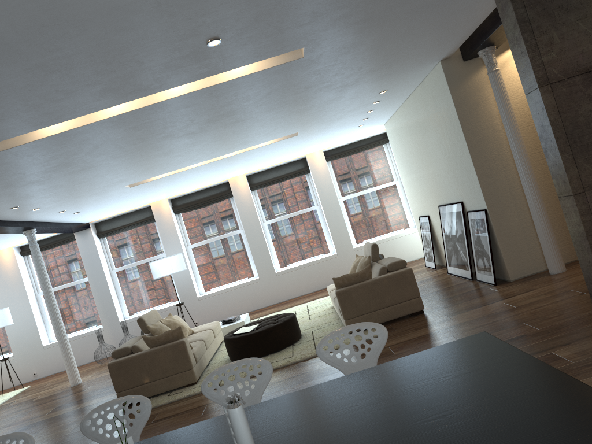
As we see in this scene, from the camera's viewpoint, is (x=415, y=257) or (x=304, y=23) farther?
(x=415, y=257)

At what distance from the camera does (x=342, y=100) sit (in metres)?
7.19

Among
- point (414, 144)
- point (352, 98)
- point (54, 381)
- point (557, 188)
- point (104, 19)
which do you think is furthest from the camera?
point (54, 381)

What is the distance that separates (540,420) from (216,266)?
10.7 metres

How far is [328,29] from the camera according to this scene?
4.32 metres

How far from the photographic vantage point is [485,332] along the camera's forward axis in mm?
2448

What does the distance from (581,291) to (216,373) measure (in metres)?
4.05

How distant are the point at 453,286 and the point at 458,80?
2.88 metres

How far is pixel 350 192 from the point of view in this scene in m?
12.0

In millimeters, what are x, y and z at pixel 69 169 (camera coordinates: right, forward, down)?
(-2751, 6216, -641)

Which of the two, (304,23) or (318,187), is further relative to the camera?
(318,187)

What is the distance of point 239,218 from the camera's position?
11.9 m

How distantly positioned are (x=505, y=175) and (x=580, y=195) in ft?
6.88

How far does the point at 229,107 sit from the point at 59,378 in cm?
785

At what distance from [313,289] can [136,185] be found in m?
4.72

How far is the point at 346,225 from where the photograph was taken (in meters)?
11.9

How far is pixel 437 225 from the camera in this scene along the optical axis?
9091mm

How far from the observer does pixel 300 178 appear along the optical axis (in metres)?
12.0

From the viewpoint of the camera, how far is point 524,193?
6616 mm

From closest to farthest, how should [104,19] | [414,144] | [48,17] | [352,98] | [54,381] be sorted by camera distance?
1. [48,17]
2. [104,19]
3. [352,98]
4. [414,144]
5. [54,381]

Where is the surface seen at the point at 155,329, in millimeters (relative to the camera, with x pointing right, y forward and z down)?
(-1962, 7147, 1503)

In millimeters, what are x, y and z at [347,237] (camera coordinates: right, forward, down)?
(1156, 11585, 359)

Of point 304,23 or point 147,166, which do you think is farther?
point 147,166
